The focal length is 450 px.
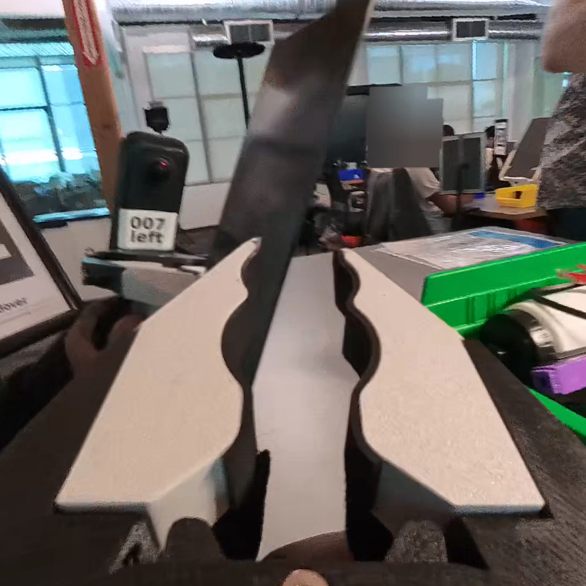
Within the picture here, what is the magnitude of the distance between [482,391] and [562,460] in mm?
17

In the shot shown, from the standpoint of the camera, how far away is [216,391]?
8.2cm

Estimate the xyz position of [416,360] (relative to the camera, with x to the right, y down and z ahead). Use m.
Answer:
(0.025, 0.014, 0.090)

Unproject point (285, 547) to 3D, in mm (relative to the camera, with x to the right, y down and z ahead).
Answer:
(-3, 142, 251)

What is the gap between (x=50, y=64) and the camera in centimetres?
482.8

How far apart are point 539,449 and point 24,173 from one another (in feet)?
18.954

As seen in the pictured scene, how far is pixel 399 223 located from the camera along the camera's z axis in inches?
104.84

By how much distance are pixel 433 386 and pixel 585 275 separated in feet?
1.178

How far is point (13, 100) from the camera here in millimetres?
4826

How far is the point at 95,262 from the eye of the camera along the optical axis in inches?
10.04

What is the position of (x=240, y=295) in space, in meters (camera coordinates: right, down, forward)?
(-0.012, 0.001, 0.108)

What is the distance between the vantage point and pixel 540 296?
35.7 cm

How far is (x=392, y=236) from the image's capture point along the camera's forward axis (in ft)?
9.013

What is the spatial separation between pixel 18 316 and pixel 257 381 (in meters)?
0.391

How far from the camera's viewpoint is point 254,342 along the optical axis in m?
0.160

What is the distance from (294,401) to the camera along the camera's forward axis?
0.402 meters
